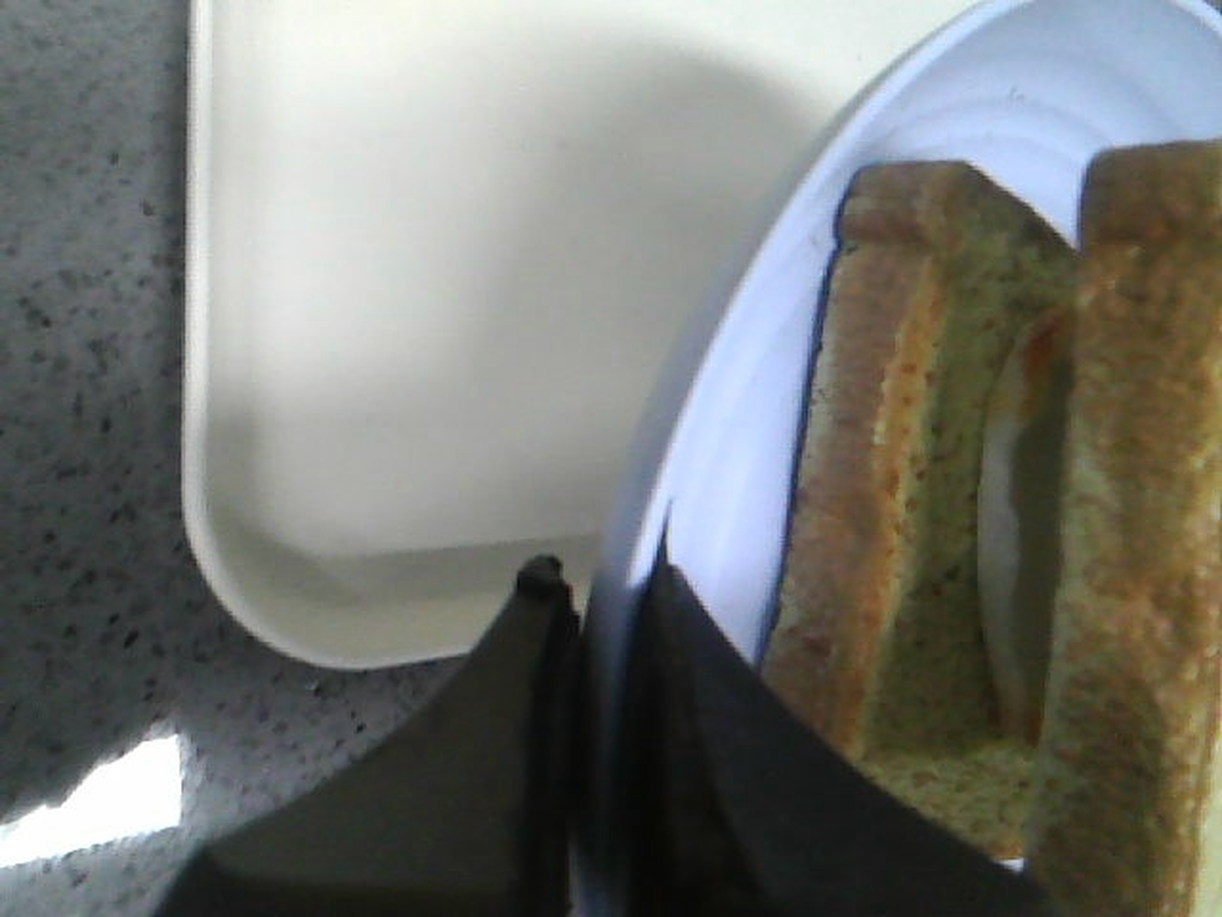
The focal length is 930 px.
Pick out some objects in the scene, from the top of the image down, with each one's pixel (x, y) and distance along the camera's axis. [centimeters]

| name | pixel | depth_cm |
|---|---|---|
| toasted bread slice | [936, 274] | 15.0 |
| toasted bread slice | [1127, 816] | 12.1 |

